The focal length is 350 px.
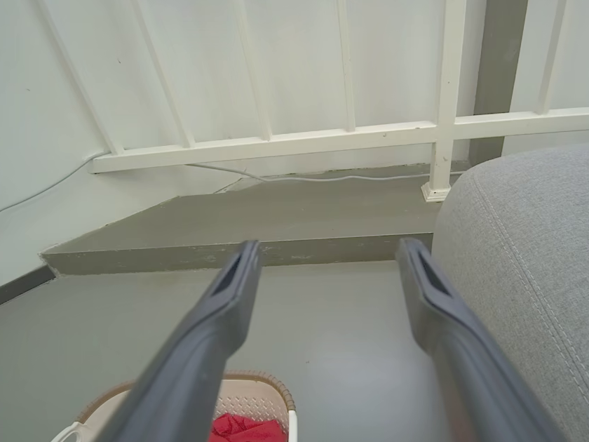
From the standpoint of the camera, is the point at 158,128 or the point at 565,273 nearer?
the point at 565,273

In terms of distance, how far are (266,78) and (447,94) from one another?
505 mm

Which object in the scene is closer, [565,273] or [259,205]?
[565,273]

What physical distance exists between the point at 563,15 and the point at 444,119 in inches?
10.75

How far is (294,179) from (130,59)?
20.34 inches

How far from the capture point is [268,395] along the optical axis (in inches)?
17.73

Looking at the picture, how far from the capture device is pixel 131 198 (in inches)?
39.26

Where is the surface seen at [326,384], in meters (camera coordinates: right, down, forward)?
(0.054, 0.271, 0.562)

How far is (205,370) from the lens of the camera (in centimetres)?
7.2

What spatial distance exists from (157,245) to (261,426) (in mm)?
533

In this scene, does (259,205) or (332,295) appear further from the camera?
(259,205)

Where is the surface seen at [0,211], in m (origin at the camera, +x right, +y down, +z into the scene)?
(-0.688, -0.022, 0.825)

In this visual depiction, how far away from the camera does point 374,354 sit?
0.590 m

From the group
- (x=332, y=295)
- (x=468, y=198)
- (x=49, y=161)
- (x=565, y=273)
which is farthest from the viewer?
(x=49, y=161)

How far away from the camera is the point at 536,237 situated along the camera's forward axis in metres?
0.299

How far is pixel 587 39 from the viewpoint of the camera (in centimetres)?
65.6

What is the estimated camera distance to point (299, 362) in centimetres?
60.8

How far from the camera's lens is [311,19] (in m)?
0.870

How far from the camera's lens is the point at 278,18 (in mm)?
880

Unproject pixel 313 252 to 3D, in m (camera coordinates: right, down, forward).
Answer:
(0.047, 0.074, 0.794)

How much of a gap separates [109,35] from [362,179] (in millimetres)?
718

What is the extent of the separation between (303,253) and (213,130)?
0.507m

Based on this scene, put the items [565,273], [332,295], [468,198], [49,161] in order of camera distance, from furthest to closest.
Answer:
[49,161], [332,295], [468,198], [565,273]
